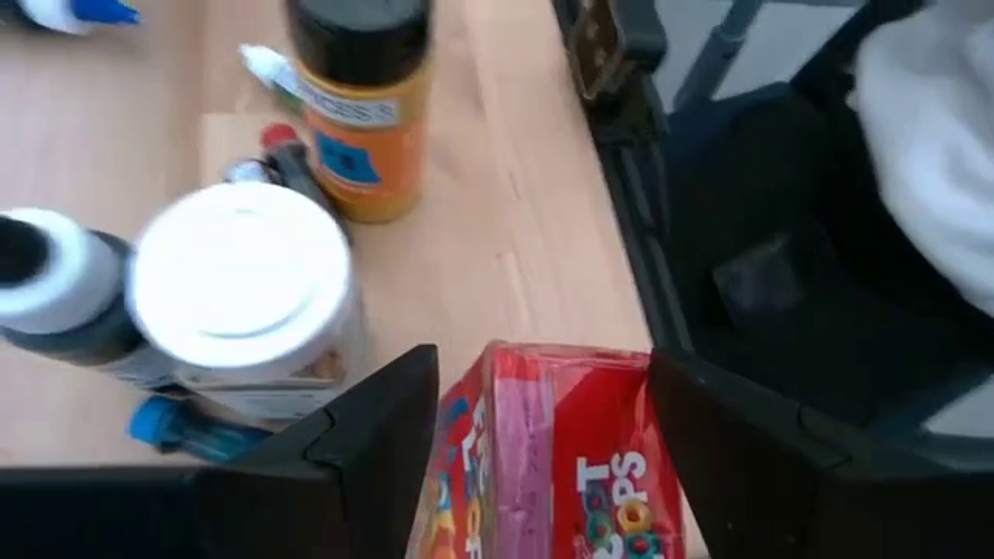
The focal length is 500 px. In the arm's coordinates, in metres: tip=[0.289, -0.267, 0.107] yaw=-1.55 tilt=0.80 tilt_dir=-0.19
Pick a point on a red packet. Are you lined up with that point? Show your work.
Red packet: pixel (542, 451)
Going straight down, the gripper lands at: (547, 371)
Offset right in the picture ≈ -0.003 m
Offset up in the picture ≈ -0.018 m
Picture right, in the arm's axes = (cos(yaw), sin(yaw)) = (cos(-1.55), sin(-1.55)) = (0.021, -1.000)
Picture up, in the arm's axes = (-sin(yaw), cos(yaw)) = (1.000, 0.021)
Move = offset right · picture right + offset up · picture up = -0.003 · (0.021, -1.000) + (-0.018) · (1.000, 0.021) = (-0.018, 0.003) m
New position = tip + move = (0.289, -0.267) + (-0.018, 0.003) = (0.271, -0.264) m
Length of the move = √((-0.018)² + 0.003²) = 0.018 m
Lined up (within 0.02 m)? 0.018 < 0.02, so yes
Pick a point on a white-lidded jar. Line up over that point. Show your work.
White-lidded jar: pixel (241, 288)
Going straight down, the gripper lands at: (547, 371)
Offset right in the picture ≈ -0.069 m
Offset up in the picture ≈ 0.018 m
Picture right, in the arm's axes = (cos(yaw), sin(yaw)) = (cos(-1.55), sin(-1.55)) = (0.021, -1.000)
Picture up, in the arm's axes = (-sin(yaw), cos(yaw)) = (1.000, 0.021)
Move = offset right · picture right + offset up · picture up = -0.069 · (0.021, -1.000) + 0.018 · (1.000, 0.021) = (0.017, 0.069) m
New position = tip + move = (0.289, -0.267) + (0.017, 0.069) = (0.306, -0.198) m
Length of the move = √(0.017² + 0.069²) = 0.071 m
Lined up before the move (within 0.02 m)? 0.071 ≥ 0.02, so no
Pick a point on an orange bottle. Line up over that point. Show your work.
Orange bottle: pixel (361, 115)
Going straight down, the gripper lands at: (547, 371)
Offset right in the picture ≈ -0.051 m
Offset up in the picture ≈ 0.092 m
Picture right, in the arm's axes = (cos(yaw), sin(yaw)) = (cos(-1.55), sin(-1.55)) = (0.021, -1.000)
Picture up, in the arm's axes = (-sin(yaw), cos(yaw)) = (1.000, 0.021)
Move = offset right · picture right + offset up · picture up = -0.051 · (0.021, -1.000) + 0.092 · (1.000, 0.021) = (0.091, 0.053) m
New position = tip + move = (0.289, -0.267) + (0.091, 0.053) = (0.380, -0.214) m
Length of the move = √(0.091² + 0.053²) = 0.105 m
Lined up before the move (within 0.02 m)? 0.105 ≥ 0.02, so no
